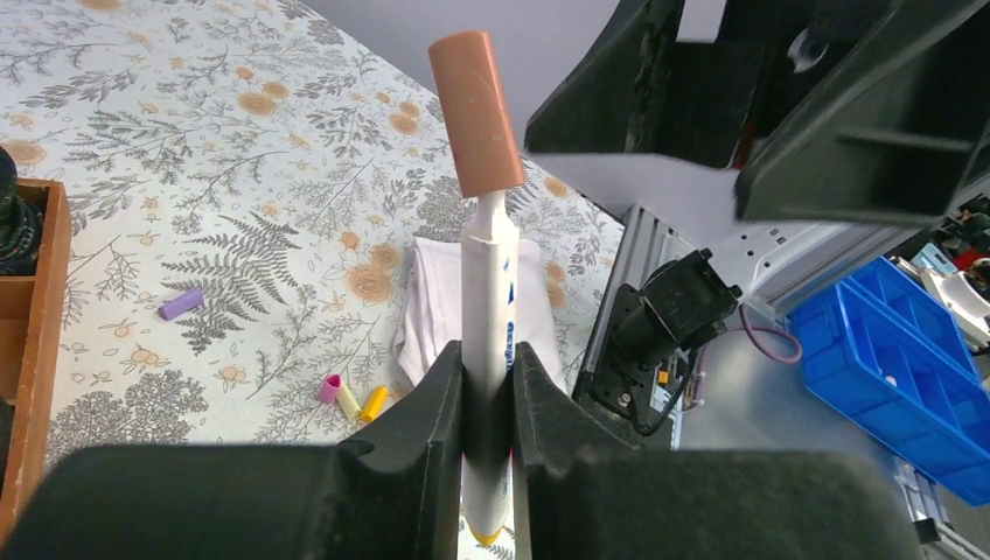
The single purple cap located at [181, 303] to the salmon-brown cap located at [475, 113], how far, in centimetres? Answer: 38.2 cm
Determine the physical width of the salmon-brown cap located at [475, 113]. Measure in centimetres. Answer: 1.2 cm
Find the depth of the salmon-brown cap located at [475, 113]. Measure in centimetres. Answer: 9.5 cm
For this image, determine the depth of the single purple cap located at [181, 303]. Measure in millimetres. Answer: 387 mm
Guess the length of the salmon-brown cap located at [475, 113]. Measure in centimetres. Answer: 3.0 cm
